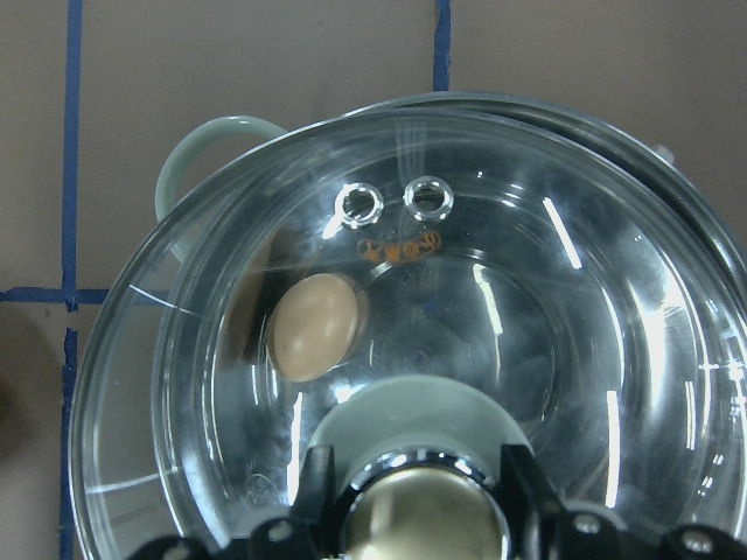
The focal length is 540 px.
From where the picture was taken, the egg at pixel (315,317) is about 260 mm away.
A gripper closing on the egg at pixel (315,317) needs an opening of about 41 mm.
